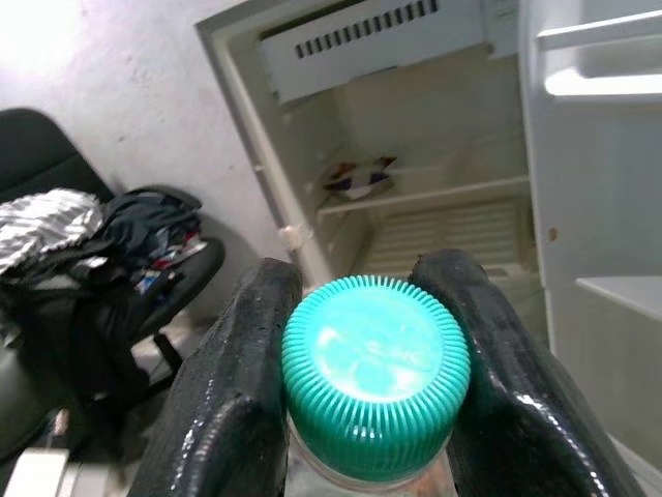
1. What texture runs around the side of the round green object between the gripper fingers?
Fine vertical ridges
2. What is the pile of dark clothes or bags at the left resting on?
A black chair
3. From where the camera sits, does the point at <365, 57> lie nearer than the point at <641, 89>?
No.
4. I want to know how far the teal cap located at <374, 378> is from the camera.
~6.4 centimetres.
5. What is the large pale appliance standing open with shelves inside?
It is a refrigerator with its door open.
